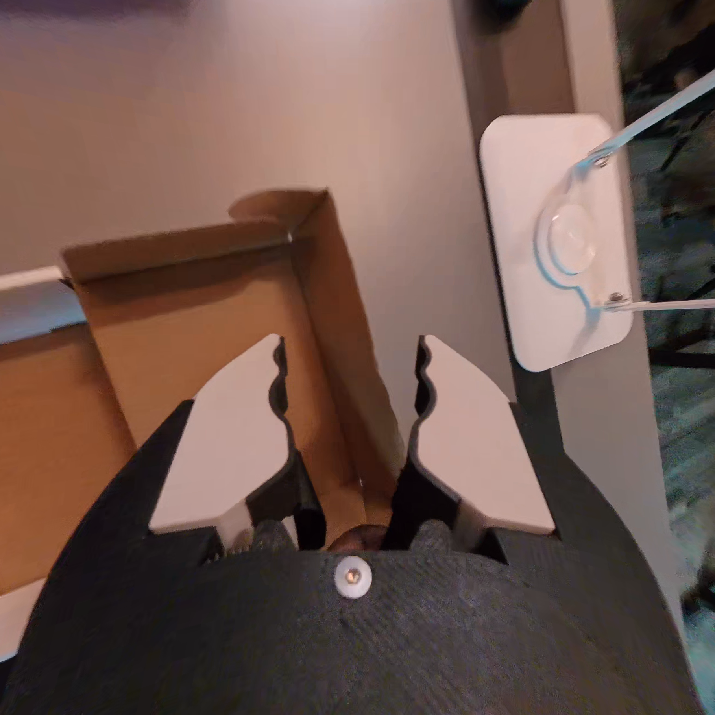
**Question:** If I'm looking through this camera, how far away is the box at (187, 349)? [cm]
**Answer:** ~15.8 centimeters

**Question:** what is distance of the surface at (302, 128) to the camera
[cm]
**Answer:** ~22.3 centimeters

**Question:** distance the surface at (623, 497) and the box at (187, 349)
[cm]
**Answer:** ~46.2 centimeters

**Question:** How far apart, point to point, are the surface at (651, 53) and the surface at (575, 235)? [cm]
**Answer:** ~191.9 centimeters

**Question:** What distance separates the surface at (651, 53) from the camera? [cm]
**Answer:** ~138.2 centimeters

**Question:** Please give distance of the surface at (541, 265) from the surface at (502, 101). [cm]
**Answer:** ~14.6 centimeters

**Question:** Estimate depth: the surface at (623, 497). [cm]
**Answer:** ~36.0 centimeters

**Question:** Is the distance from the camera to the surface at (0, 511) greater than the distance to the surface at (502, 101)? (yes/no)
**Answer:** No

